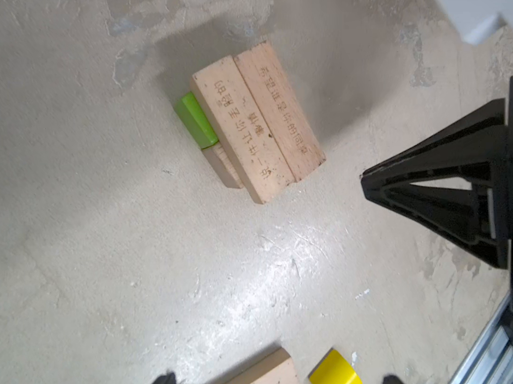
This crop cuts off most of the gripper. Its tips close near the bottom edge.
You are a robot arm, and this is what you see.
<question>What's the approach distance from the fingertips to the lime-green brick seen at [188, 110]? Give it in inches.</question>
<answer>4 in.</answer>
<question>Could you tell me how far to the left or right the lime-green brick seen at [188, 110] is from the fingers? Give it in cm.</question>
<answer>5 cm left.</answer>
